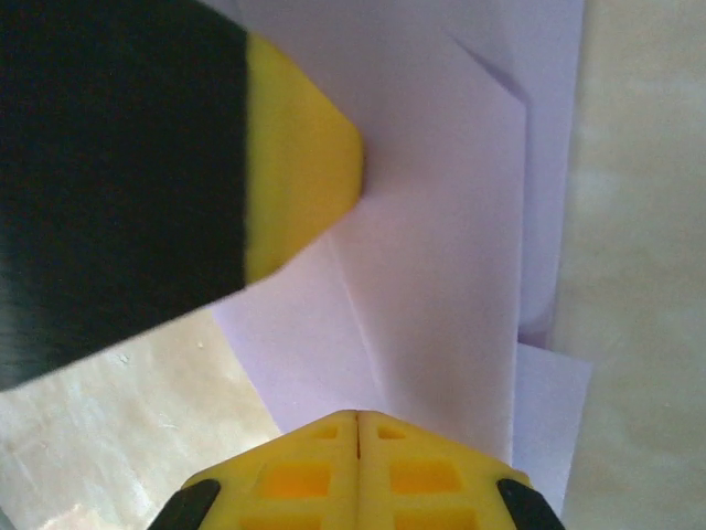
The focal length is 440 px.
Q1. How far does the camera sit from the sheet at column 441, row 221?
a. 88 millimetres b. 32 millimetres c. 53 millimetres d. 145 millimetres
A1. a

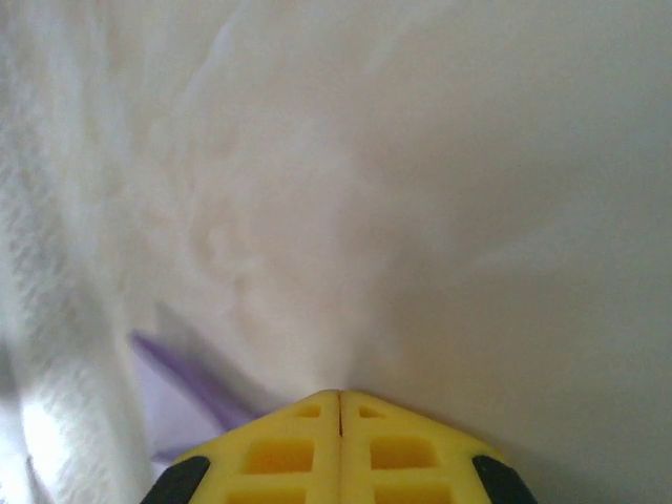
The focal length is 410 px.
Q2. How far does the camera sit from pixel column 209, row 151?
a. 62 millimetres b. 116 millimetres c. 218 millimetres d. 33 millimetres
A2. b

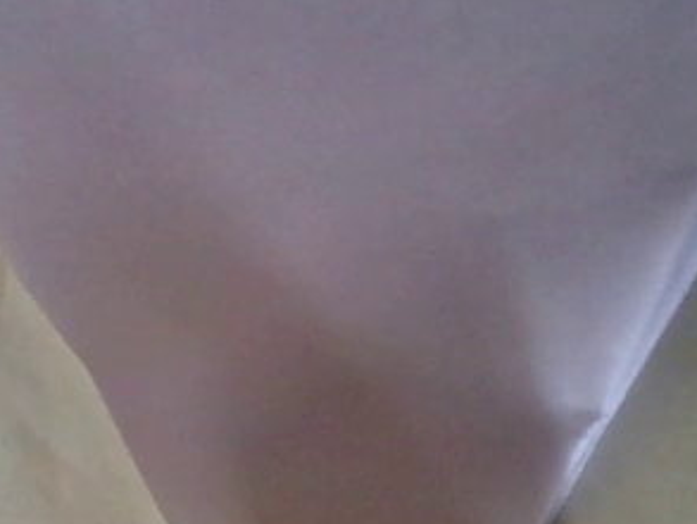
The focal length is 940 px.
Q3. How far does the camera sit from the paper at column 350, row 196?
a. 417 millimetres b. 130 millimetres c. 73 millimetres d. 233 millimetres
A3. c

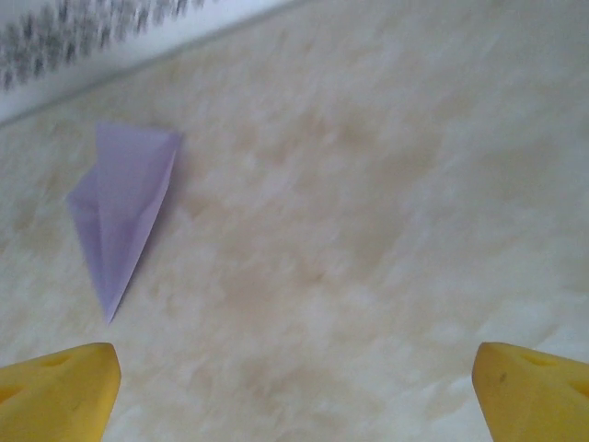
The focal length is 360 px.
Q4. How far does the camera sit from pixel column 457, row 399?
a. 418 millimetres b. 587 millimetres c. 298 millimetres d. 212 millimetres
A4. d

